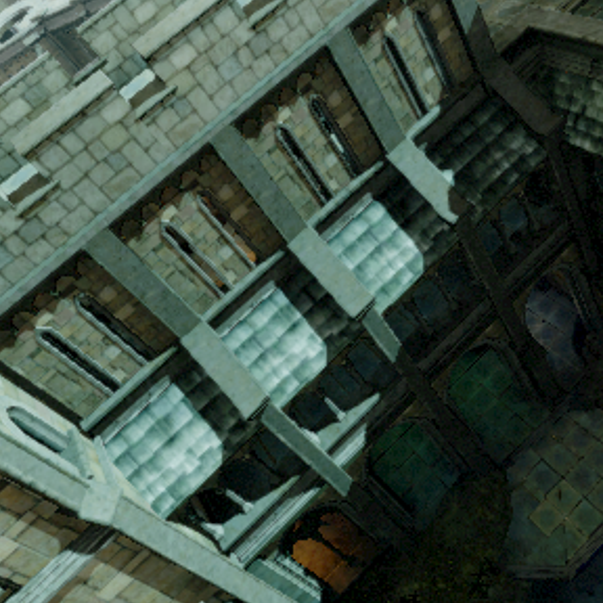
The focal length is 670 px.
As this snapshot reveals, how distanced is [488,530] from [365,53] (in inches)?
572

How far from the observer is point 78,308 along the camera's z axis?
551 inches

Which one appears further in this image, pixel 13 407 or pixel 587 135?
pixel 587 135

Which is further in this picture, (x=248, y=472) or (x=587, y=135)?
(x=248, y=472)

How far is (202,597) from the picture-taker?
53.0 feet

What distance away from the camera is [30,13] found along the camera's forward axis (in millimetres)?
42948

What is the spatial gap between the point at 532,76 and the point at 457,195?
4.01 m

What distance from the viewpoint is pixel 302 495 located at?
60.2ft

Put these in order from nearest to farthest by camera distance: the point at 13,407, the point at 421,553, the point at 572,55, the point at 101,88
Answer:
the point at 101,88 → the point at 13,407 → the point at 572,55 → the point at 421,553

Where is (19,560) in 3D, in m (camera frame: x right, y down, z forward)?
(-5.07, 4.53, 13.29)

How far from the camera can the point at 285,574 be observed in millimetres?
19743

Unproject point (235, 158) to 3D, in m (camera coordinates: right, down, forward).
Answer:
(-1.37, -3.03, 13.70)

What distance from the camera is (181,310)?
15.0 meters

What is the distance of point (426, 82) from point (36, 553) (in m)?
12.7

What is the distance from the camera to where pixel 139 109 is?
12.3 m

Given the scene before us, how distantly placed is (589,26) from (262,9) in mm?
8076

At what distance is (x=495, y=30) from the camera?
17.6 metres

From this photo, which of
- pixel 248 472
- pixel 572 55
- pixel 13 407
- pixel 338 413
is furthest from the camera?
pixel 248 472

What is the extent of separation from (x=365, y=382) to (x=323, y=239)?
4.07 meters

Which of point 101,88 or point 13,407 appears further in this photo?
point 13,407

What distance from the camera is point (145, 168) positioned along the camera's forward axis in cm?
1291

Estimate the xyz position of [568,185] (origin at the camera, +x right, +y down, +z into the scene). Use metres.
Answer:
(7.16, -3.15, 17.43)

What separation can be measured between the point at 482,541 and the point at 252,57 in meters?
15.6
